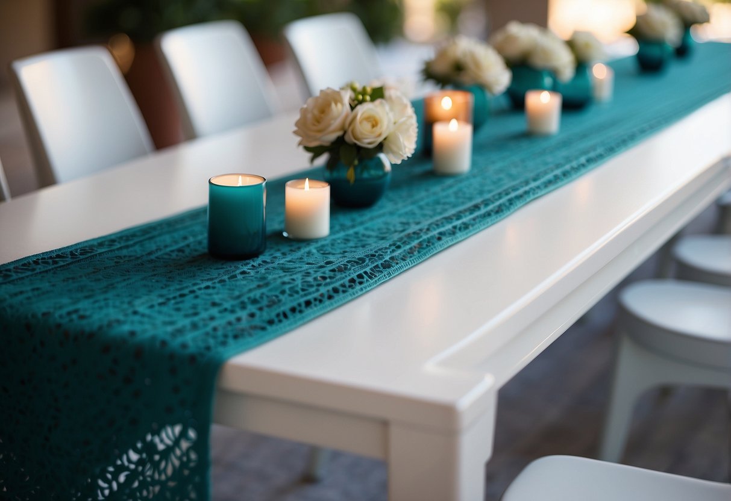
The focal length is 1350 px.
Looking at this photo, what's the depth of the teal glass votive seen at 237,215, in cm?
165.6
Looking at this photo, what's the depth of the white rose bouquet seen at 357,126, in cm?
178.1
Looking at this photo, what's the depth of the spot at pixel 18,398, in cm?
154.3
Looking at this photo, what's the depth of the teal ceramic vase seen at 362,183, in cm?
187.3
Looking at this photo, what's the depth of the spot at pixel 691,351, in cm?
214.2
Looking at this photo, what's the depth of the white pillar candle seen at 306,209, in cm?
174.3
